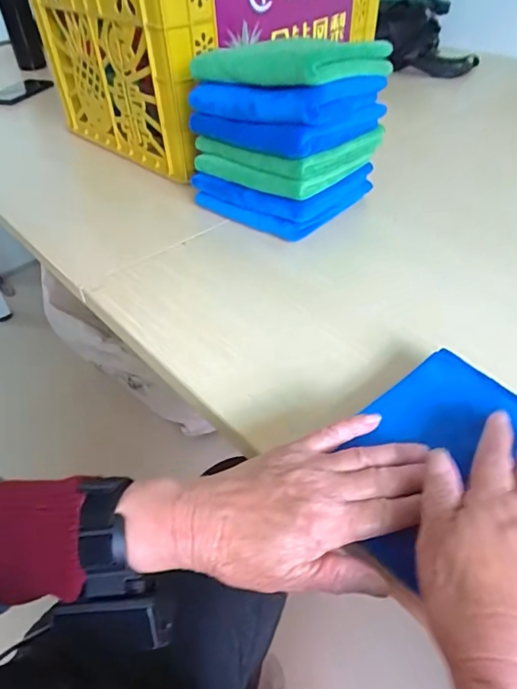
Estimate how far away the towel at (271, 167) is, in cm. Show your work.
Opposite edges: (194, 159), (378, 147)
Actual size: about 23.2 cm
Apparent size = sqrt((378 - 194)^2 + (159 - 147)^2) = 184 px
Focal length: about 480 px
Depth = focal length * actual size / apparent size = 480 * 23.2 / 184 = 60.5 cm
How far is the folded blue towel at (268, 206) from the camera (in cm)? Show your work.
Opposite edges: (194, 199), (371, 190)
Actual size: about 23.6 cm
Apparent size = sqrt((371 - 194)^2 + (199 - 190)^2) = 177 px
Depth = focal length * actual size / apparent size = 480 * 23.6 / 177 = 64.0 cm
